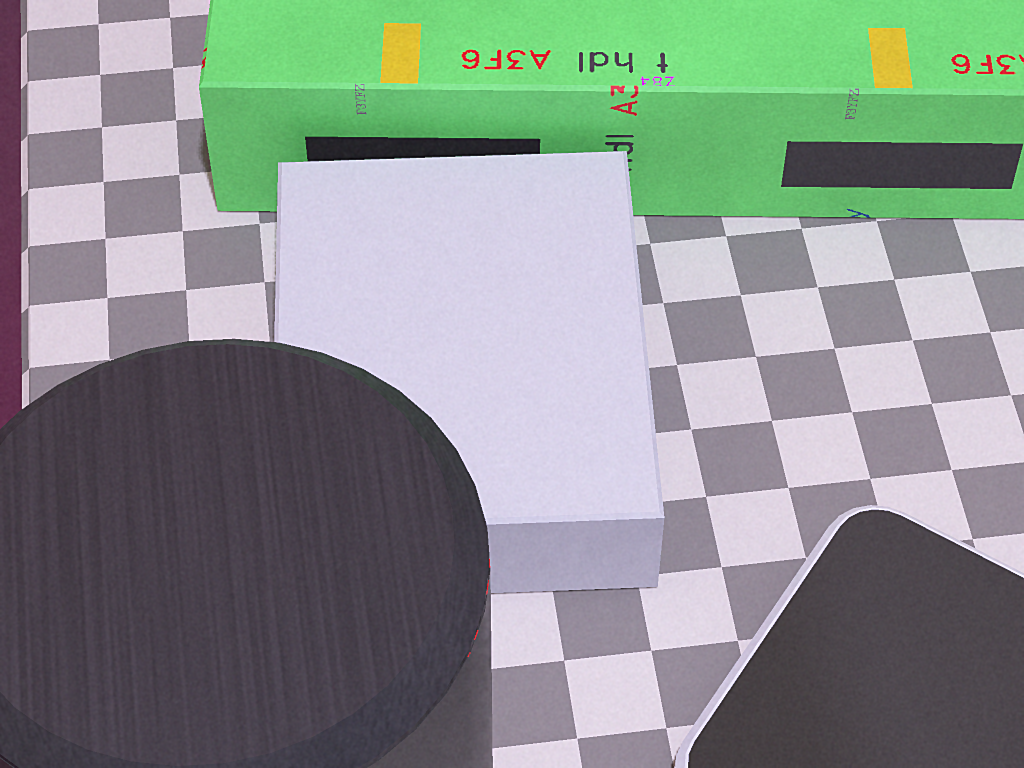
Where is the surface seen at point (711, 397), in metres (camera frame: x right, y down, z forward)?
(0.037, 0.003, 0.430)

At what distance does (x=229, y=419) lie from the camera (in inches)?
10.84

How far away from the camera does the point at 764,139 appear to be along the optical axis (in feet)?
1.44

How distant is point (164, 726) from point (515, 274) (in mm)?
181

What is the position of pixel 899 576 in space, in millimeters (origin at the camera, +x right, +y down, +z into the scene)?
(67, 33, 396)

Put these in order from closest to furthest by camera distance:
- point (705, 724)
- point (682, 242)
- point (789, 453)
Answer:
point (705, 724) < point (789, 453) < point (682, 242)

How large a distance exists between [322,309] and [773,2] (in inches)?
4.25

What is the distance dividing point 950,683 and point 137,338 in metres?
0.17

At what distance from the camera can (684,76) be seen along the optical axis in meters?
0.43

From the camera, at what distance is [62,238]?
453 mm

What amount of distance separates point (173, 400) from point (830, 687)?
0.492 feet

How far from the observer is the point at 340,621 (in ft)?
0.85

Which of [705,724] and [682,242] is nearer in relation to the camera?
[705,724]

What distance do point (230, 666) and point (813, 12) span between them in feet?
0.76

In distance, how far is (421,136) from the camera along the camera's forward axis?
43.9cm

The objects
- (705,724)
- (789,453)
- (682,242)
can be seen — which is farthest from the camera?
(682,242)

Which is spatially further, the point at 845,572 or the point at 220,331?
the point at 220,331

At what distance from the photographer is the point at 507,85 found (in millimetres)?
428

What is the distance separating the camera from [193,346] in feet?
0.93

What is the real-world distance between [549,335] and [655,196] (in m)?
0.06

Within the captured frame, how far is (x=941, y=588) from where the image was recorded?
1.295 feet

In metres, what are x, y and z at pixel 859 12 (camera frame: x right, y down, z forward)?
(0.067, -0.071, 0.440)

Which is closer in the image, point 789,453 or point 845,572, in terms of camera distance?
point 845,572
